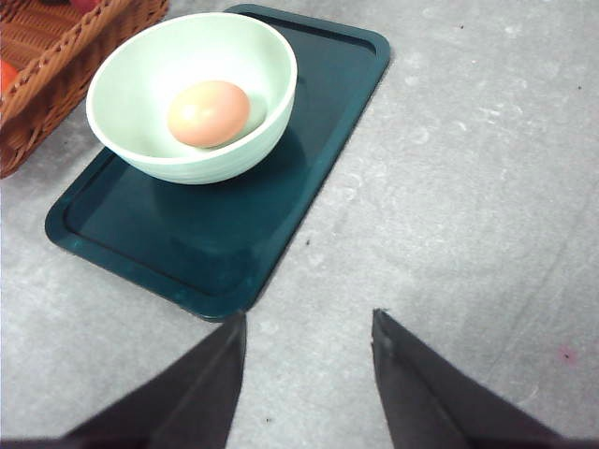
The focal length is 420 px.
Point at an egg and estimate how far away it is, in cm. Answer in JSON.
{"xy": [209, 112], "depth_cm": 28.4}
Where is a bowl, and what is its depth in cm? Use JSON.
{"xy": [182, 51], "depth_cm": 30.5}
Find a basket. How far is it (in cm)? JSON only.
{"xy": [57, 46], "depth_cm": 28.7}
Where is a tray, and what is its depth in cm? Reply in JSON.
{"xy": [202, 245], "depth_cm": 27.6}
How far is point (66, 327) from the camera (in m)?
0.261
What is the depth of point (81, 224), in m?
0.292
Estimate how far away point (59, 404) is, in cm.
23.9
